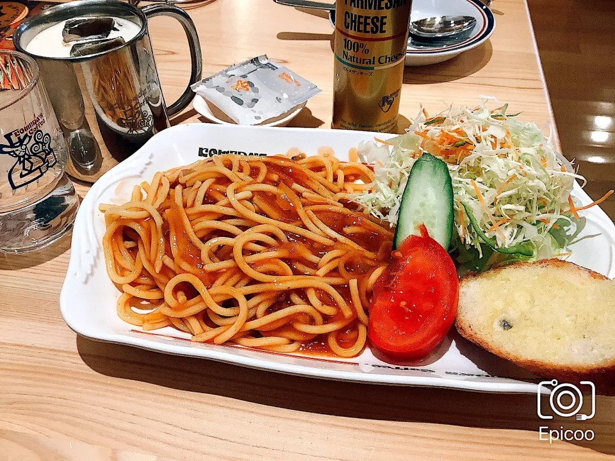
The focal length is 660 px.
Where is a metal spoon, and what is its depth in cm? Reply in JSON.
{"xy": [441, 27], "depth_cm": 56.9}
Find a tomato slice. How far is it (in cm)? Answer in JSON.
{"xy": [414, 299], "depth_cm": 36.1}
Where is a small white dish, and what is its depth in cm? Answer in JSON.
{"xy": [213, 118], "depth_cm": 50.8}
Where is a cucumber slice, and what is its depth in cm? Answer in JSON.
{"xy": [426, 202], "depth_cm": 39.2}
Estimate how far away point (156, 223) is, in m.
0.405
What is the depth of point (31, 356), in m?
0.371
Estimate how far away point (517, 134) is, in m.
0.430
